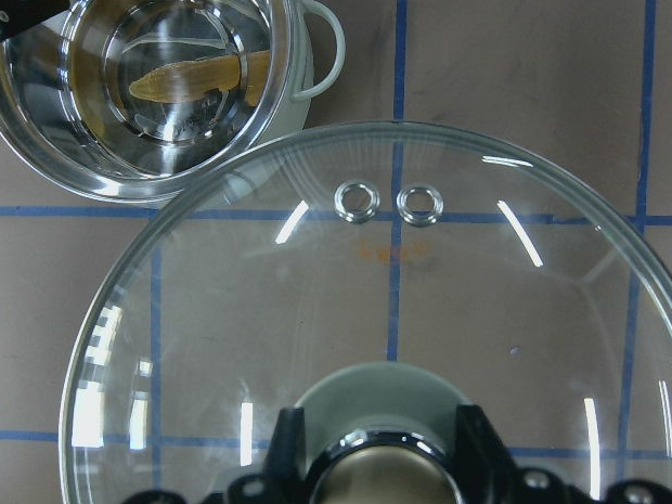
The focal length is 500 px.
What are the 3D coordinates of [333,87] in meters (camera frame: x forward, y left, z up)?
(0.481, 0.003, 0.159)

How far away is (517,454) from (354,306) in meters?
0.22

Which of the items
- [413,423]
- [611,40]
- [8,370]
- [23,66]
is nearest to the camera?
[413,423]

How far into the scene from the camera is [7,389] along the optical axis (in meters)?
0.53

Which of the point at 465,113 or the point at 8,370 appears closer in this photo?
the point at 465,113

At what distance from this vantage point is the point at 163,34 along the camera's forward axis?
451 mm

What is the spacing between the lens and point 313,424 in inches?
5.80

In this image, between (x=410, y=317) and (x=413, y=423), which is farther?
(x=410, y=317)

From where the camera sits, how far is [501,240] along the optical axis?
46.5 cm

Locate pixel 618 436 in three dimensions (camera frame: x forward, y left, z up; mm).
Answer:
(480, -273, -178)

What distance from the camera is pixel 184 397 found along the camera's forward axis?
44.1 centimetres

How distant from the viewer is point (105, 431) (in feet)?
0.69

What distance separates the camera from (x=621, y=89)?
0.47 m

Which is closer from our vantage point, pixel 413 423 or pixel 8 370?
pixel 413 423

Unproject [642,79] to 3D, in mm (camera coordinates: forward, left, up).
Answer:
(463, -289, 163)

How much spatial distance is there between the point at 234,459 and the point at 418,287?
222 mm

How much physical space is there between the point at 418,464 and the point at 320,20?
0.44 m

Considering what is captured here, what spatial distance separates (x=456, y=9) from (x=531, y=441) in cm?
42.5

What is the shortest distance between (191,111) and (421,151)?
11.86 inches

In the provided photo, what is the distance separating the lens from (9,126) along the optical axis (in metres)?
0.37

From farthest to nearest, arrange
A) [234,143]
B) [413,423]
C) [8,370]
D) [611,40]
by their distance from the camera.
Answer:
[8,370], [611,40], [234,143], [413,423]

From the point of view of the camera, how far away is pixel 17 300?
52.0 cm

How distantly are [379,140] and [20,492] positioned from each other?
0.57 m
